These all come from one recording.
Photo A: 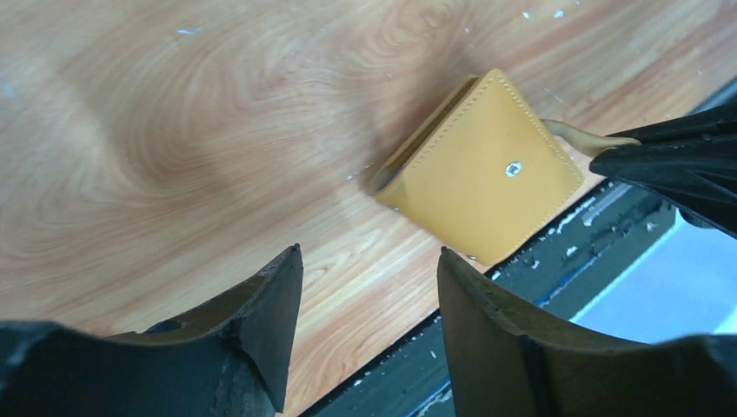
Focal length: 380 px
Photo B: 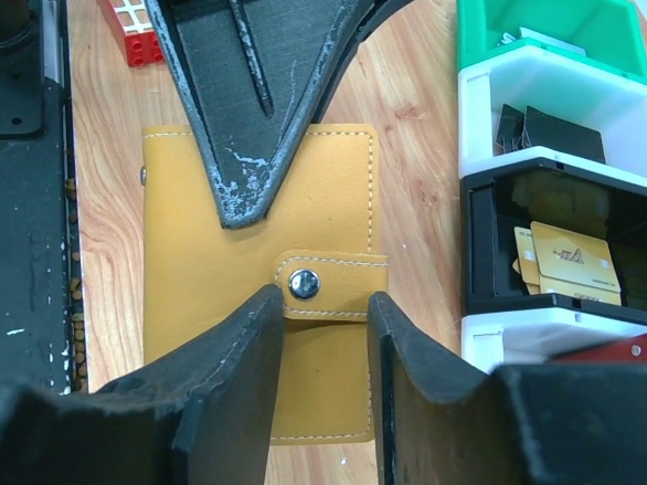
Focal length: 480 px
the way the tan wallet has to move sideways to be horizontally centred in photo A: left.
